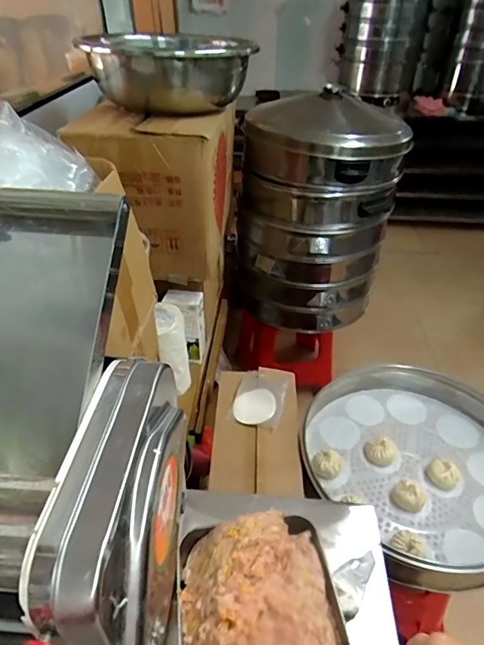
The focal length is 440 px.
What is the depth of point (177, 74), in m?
0.947
